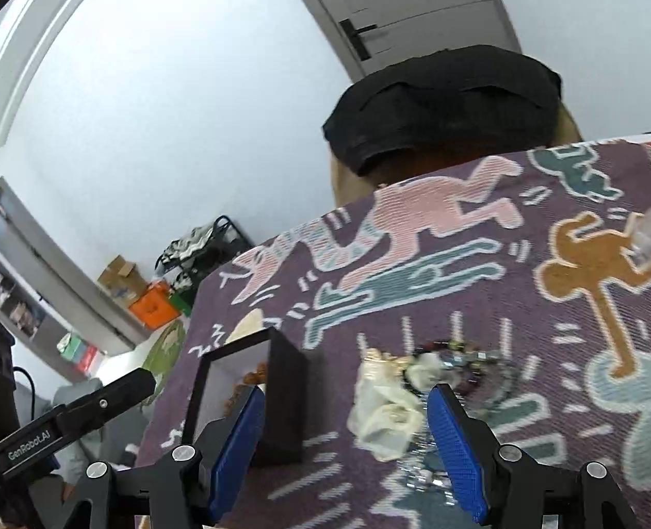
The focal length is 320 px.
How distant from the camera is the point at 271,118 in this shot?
1.525 metres

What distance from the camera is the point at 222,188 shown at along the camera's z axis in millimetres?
1799

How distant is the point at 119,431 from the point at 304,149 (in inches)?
67.79

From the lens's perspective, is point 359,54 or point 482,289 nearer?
point 482,289

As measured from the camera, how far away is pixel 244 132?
1.579 m

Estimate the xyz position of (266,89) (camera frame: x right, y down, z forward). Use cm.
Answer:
(-30.6, -90.0, 142.8)

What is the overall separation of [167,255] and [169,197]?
37.6cm

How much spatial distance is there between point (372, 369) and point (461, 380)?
7.5 cm

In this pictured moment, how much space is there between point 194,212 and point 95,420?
1.967m

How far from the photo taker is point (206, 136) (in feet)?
5.228

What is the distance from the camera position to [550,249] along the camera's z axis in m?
0.258

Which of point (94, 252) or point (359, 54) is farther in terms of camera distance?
point (94, 252)

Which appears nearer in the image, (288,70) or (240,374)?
(240,374)

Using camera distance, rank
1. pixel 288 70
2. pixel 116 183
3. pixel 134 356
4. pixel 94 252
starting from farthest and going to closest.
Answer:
pixel 134 356, pixel 94 252, pixel 116 183, pixel 288 70

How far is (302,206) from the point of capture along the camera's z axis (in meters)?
1.855

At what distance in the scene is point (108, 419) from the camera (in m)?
0.132

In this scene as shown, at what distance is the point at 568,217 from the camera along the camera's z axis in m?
0.270

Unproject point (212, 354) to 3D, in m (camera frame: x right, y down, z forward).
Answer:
(-0.124, 0.094, 0.320)

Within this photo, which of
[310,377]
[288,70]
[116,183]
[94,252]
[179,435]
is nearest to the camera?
[310,377]

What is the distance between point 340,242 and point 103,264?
8.595 feet

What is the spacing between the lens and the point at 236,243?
1.925m

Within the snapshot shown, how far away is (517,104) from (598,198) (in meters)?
0.257

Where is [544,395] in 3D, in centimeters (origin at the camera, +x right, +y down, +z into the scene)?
(15.6, 8.8, 17.1)
